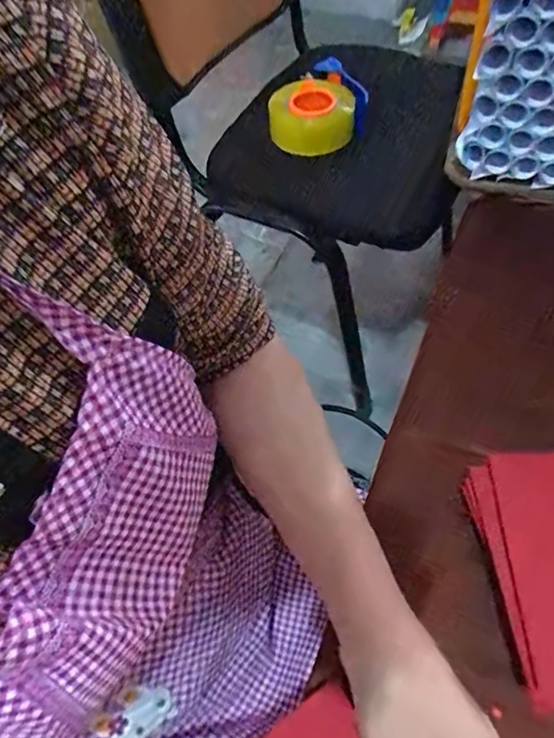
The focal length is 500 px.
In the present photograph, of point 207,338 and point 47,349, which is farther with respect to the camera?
point 207,338

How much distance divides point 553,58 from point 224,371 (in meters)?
0.423

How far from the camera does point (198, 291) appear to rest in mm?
296

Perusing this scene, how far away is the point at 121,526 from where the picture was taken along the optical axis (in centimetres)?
25.9

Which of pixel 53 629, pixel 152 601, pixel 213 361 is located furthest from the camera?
pixel 213 361

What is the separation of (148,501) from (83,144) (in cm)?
17.3

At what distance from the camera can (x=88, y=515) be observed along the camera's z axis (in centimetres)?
23.9

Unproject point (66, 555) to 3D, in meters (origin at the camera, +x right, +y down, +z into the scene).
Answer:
(-0.102, 0.091, 0.243)

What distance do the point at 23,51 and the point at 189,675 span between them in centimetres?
37.4

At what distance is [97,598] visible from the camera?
0.843 ft

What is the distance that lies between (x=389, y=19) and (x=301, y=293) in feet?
4.636

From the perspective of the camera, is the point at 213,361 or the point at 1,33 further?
the point at 213,361

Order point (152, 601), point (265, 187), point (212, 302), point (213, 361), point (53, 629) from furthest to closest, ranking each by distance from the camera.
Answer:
point (265, 187) > point (213, 361) > point (212, 302) > point (152, 601) > point (53, 629)

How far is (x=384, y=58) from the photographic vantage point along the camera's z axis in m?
1.017

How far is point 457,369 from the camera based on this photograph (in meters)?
1.086

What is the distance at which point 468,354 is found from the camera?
3.469 ft

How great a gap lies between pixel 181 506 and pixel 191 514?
0.014 metres

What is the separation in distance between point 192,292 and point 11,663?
7.68 inches

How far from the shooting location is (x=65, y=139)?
0.205 meters

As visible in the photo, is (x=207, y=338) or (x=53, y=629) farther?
(x=207, y=338)

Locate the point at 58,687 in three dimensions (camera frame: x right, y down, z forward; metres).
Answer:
(-0.096, 0.139, 0.219)

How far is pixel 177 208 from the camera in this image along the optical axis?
0.267 metres

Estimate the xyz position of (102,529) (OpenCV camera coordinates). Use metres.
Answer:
(-0.087, 0.080, 0.249)
